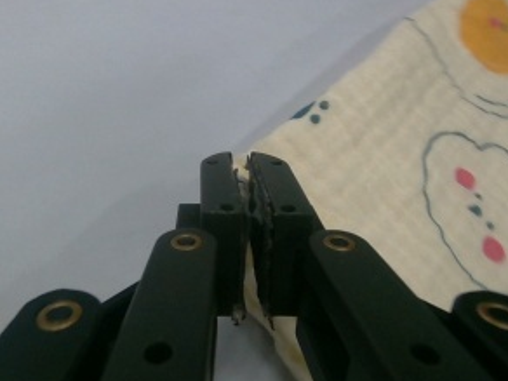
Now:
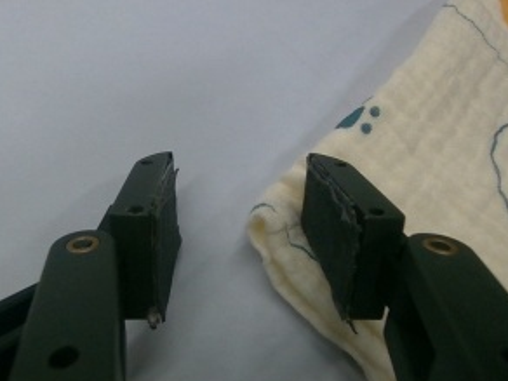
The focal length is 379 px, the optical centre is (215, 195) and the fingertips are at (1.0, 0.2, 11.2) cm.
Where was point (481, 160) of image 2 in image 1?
[413, 161]
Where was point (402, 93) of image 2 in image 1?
[352, 90]
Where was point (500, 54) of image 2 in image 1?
[447, 69]
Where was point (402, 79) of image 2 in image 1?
[353, 78]
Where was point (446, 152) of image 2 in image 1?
[385, 149]
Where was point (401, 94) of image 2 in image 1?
[350, 91]
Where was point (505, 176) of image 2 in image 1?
[431, 179]
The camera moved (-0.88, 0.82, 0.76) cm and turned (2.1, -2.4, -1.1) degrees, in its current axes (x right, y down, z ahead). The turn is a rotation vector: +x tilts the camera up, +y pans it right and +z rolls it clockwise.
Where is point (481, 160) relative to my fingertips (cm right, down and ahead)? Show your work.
Same point in image 1: (413, 161)
Lens distortion: small
With the camera's turn undone = (413, 161) rotated by (-2.1, 2.4, 1.1) degrees = (434, 178)
Disparity in x = 434 - 481 = -47 px
Pixels from centre = 434 - 215 = 219 px
Depth = (focal length · move right - pixels from centre · move ahead) / disparity = (379 · (-0.88) - 219 · 0.76) / (-47) = (-333.52 - 166.44) / (-47) = -499.96 / (-47) = 10.6 cm
Right of the camera = (x - centre x) · depth / focal length = (481 - 215) · 10.6 / 379 = 7.4 cm
Down from the camera = (y - centre y) · depth / focal length = (160 - 195) · 10.6 / 379 = -1.0 cm
Offset = (right, down, depth) - fingertips = (7.4, -1.0, 10.6) - (1.0, 0.2, 11.2) = (6.4, -1.2, -0.6) cm
Would the fingertips close on that exact spot? no
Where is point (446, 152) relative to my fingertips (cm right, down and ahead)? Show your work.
Same point in image 1: (385, 149)
Lens distortion: small
With the camera's turn undone = (385, 149) rotated by (-2.1, 2.4, 1.1) degrees = (405, 166)
Disparity in x = 405 - 446 = -41 px
Pixels from centre = 405 - 215 = 190 px
Depth = (focal length · move right - pixels from centre · move ahead) / disparity = (379 · (-0.88) - 190 · 0.76) / (-41) = (-333.52 - 144.4) / (-41) = -477.92 / (-41) = 11.7 cm
Right of the camera = (x - centre x) · depth / focal length = (446 - 215) · 11.7 / 379 = 7.1 cm
Down from the camera = (y - centre y) · depth / focal length = (152 - 195) · 11.7 / 379 = -1.3 cm
Offset = (right, down, depth) - fingertips = (7.1, -1.3, 11.7) - (1.0, 0.2, 11.2) = (6.1, -1.5, 0.5) cm
Would the fingertips close on that exact spot? no
